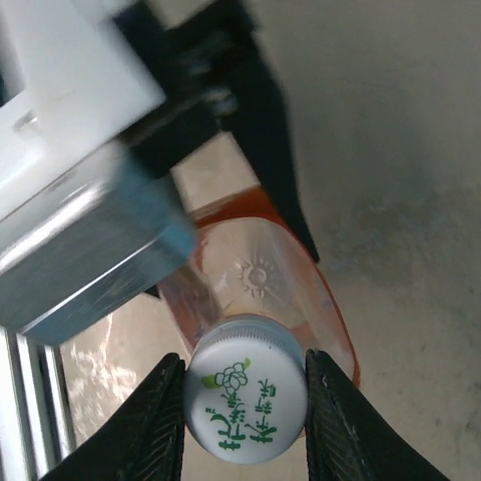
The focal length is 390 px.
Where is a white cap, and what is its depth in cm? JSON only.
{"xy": [246, 388], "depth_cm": 8.7}
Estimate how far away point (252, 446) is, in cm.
8.6
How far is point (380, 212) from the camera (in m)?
0.35
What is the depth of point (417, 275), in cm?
34.0
